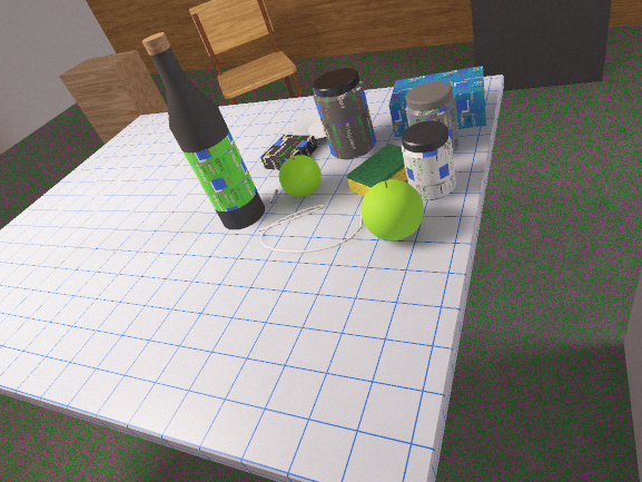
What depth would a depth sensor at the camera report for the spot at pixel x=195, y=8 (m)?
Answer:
Roughly 2.519 m.
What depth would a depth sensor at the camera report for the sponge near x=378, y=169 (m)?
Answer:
Roughly 0.690 m.
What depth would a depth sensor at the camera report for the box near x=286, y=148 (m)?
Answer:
Roughly 0.840 m.
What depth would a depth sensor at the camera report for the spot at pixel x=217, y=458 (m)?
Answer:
Roughly 0.464 m.
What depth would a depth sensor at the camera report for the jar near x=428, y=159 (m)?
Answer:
Roughly 0.597 m.
